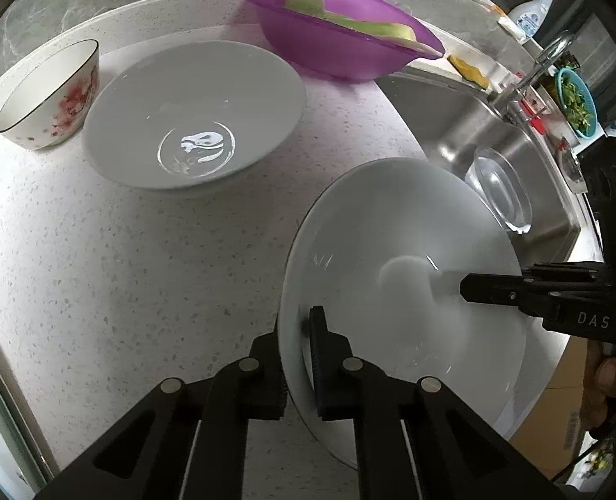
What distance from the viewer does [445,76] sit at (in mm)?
399

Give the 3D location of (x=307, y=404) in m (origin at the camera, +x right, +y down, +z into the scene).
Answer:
(0.000, 0.054, 0.078)

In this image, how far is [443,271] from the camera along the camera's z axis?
6.10 inches

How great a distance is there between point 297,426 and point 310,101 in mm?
229

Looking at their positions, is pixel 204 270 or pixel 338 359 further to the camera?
pixel 204 270

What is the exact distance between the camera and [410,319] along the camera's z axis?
5.65 inches

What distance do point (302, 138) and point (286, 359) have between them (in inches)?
5.71

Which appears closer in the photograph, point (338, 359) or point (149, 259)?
point (338, 359)

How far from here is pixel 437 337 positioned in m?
0.143

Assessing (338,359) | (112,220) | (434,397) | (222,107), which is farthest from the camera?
(222,107)

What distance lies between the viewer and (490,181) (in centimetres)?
69.5

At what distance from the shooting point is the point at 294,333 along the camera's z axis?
0.288 feet

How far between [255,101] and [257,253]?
111 millimetres

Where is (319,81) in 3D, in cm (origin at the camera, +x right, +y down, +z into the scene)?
(1.0, -15.4, 19.7)

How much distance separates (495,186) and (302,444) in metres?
0.946

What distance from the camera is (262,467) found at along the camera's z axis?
10.3 centimetres

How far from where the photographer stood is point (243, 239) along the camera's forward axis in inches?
5.47

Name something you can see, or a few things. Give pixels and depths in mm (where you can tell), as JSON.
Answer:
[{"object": "clear glass dish", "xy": [500, 192]}, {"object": "speckled counter", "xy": [103, 254], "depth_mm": 115}, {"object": "small flowered bowl", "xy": [48, 97]}, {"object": "purple basin", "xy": [336, 40]}, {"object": "wide white bowl", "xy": [193, 115], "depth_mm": 154}]
